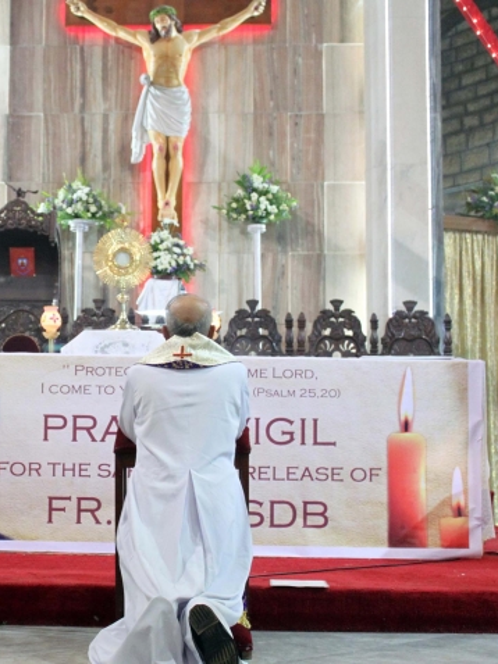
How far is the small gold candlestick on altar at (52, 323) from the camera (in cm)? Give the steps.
Opposite edges: (44, 306), (55, 351)
Physical size ≈ 27.9 cm
Apparent size = √((55 - 44)² + (351 - 306)²) = 46 px
Focal length ≈ 1200 px
Depth = focal length · physical size / apparent size = 1200 · 27.9 / 46 = 727.8 cm
